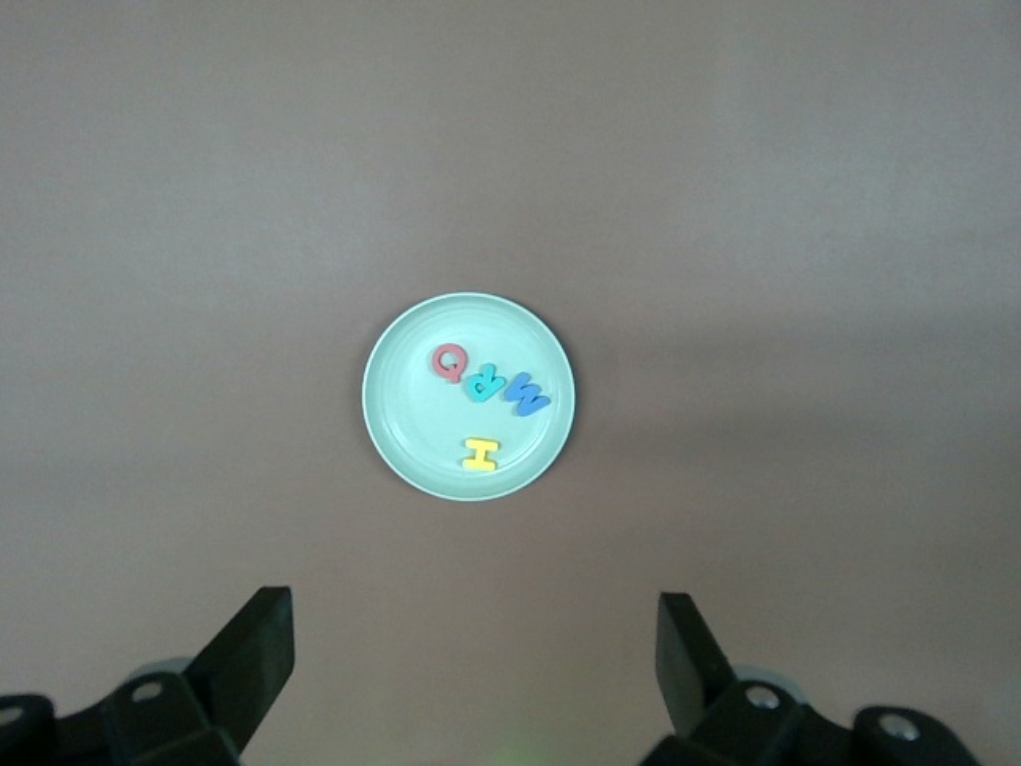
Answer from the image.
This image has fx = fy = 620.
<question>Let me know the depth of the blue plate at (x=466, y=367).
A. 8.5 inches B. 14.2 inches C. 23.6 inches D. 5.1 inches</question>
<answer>C</answer>
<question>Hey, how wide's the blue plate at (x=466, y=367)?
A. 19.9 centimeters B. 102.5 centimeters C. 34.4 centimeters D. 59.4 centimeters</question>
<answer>A</answer>
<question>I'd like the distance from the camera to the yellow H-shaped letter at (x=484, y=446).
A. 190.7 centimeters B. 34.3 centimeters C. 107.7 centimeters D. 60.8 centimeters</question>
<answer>D</answer>
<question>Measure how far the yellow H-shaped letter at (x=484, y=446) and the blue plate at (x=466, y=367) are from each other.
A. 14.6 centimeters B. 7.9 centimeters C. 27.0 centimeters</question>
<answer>B</answer>
